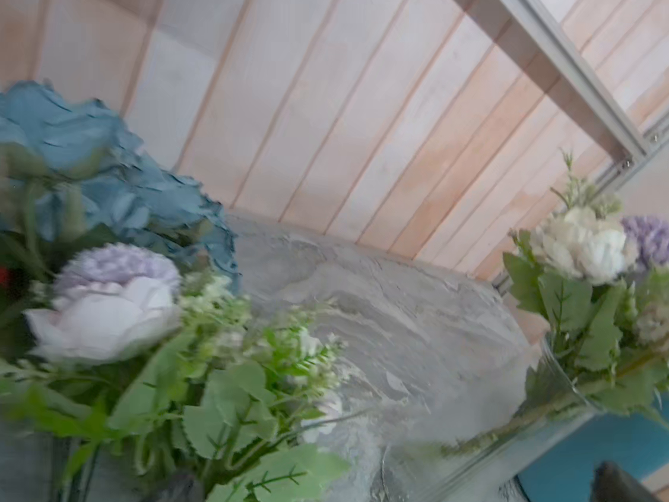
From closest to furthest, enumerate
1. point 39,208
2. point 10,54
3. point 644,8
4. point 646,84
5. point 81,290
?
point 81,290 < point 39,208 < point 10,54 < point 644,8 < point 646,84

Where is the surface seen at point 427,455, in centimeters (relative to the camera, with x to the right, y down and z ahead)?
(8.4, 17.2, 34.6)

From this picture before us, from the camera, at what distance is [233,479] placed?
232 mm

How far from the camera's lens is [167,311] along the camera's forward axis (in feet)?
0.694

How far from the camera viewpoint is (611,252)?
0.227 metres

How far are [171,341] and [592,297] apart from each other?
0.260m

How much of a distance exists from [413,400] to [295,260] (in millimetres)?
219

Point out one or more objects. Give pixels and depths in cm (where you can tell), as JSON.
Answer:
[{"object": "white-lilac spray", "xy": [599, 248], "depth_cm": 22.9}, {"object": "blue cylinder vase", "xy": [618, 446], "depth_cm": 38.5}, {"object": "clear glass vase", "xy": [482, 458]}]

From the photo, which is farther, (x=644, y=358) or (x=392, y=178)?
(x=392, y=178)

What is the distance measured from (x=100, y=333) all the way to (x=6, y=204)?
0.132 meters

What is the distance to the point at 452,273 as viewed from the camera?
2.492ft

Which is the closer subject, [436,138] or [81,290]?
[81,290]

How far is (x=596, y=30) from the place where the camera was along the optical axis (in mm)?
526

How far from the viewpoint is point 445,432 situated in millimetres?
336

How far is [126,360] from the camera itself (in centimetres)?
20.5

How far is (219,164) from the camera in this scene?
1.696ft

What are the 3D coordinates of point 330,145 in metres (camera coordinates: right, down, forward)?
(-0.001, -0.131, 0.543)

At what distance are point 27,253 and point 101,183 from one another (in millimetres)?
55
